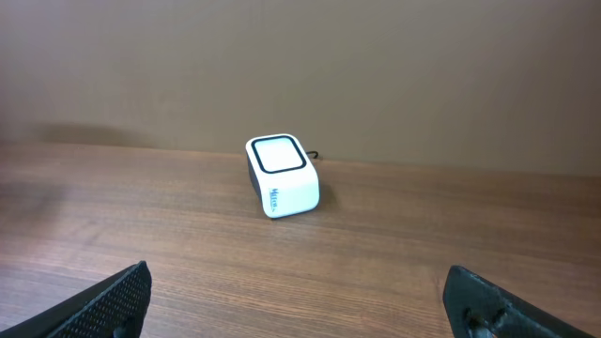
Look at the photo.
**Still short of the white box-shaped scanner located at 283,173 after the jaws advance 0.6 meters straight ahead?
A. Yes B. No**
B

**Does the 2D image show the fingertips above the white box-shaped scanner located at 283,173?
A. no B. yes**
A

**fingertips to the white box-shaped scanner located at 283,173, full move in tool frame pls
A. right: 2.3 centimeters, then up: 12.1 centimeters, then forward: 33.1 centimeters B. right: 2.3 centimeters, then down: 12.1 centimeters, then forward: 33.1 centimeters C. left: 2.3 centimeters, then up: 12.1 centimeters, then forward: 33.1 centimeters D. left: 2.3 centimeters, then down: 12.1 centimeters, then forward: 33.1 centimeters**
D

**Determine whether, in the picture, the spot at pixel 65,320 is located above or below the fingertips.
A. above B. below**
B

